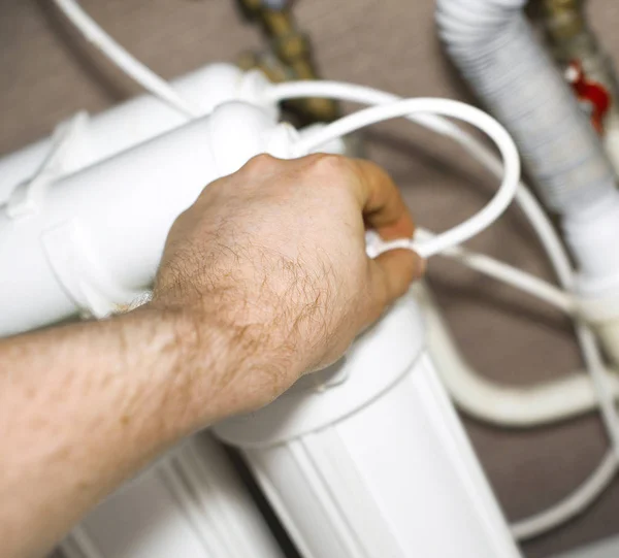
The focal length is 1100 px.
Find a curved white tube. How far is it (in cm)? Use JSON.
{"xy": [443, 110], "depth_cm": 43.5}
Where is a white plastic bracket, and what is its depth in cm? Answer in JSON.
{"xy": [47, 169], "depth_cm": 47.4}
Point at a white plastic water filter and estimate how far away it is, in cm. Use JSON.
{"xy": [375, 457], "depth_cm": 46.9}
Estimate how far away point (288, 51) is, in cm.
54.0
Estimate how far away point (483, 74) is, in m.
0.51
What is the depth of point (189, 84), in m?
0.49
